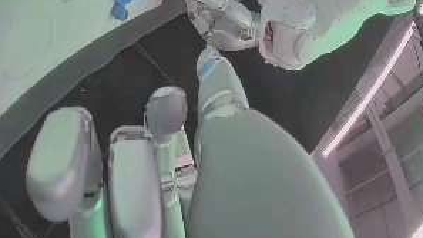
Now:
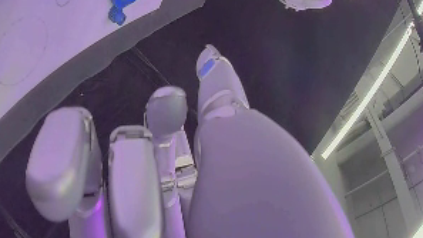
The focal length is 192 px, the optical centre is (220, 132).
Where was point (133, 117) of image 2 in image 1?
[134, 115]
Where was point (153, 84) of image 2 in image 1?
[154, 80]
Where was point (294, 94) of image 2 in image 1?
[294, 92]
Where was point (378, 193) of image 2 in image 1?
[378, 192]
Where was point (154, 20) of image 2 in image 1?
[156, 17]
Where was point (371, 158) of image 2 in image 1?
[371, 157]
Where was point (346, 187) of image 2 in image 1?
[347, 185]
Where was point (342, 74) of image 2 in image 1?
[343, 73]
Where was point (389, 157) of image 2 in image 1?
[390, 156]
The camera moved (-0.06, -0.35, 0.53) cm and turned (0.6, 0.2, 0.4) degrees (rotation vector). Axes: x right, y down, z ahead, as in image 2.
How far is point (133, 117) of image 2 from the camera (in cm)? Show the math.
Same point in image 1: (134, 115)
Lens distortion: too large to triangulate
Depth ≈ 77.5 cm
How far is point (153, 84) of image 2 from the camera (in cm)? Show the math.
Same point in image 1: (154, 80)
Lens distortion: too large to triangulate
Depth ≈ 87.3 cm
